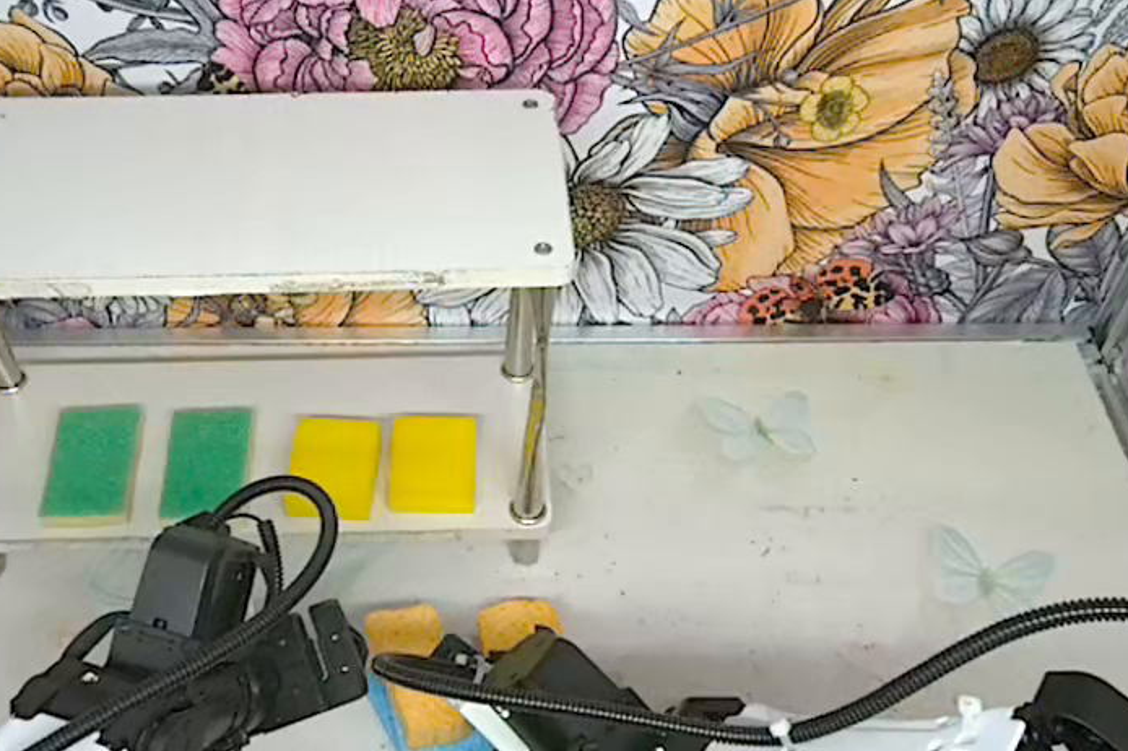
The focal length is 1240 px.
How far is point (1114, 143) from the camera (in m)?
1.130
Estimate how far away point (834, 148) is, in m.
1.128
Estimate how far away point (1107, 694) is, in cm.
51.9
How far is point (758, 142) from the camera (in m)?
1.122
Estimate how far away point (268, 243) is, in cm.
81.3
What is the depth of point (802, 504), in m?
1.123
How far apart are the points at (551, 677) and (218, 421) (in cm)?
46.9
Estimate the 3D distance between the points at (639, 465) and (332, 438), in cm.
29.2
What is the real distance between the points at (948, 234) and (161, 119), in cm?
75.2
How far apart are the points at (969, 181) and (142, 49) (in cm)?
75.8
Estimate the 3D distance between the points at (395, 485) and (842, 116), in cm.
51.8
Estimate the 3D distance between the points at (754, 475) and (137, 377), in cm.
57.7
